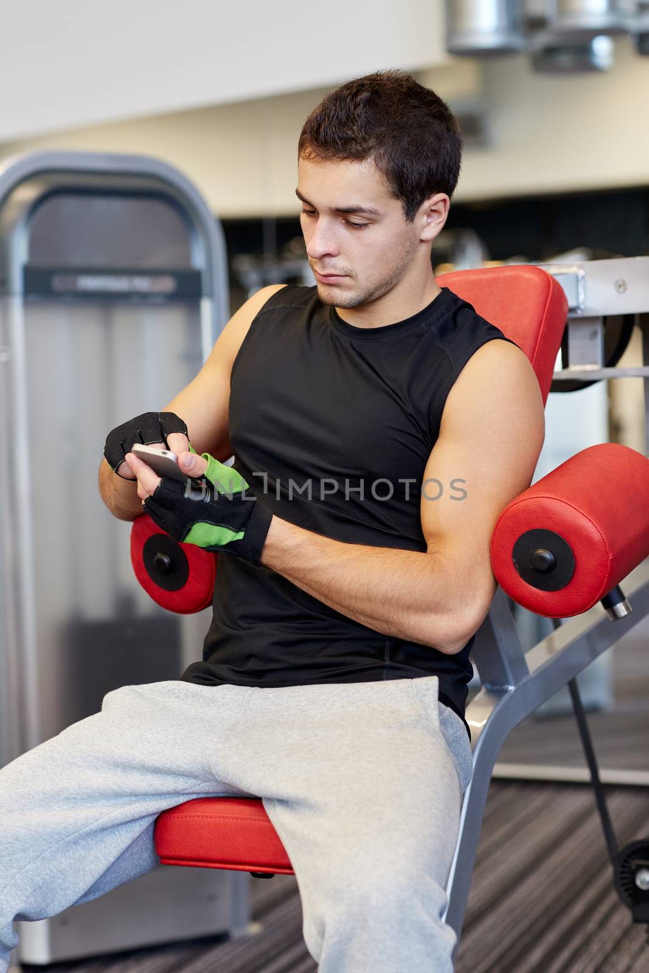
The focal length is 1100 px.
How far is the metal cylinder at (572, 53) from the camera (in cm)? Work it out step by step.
Opposite edges: (530, 62), (613, 53)
Real size ≈ 26.4 cm
Size in the image = √((613 − 530)² + (62 − 53)²) = 83 px
Distance = focal length × real size / size in the image = 1100 × 26.4 / 83 = 349.9 cm
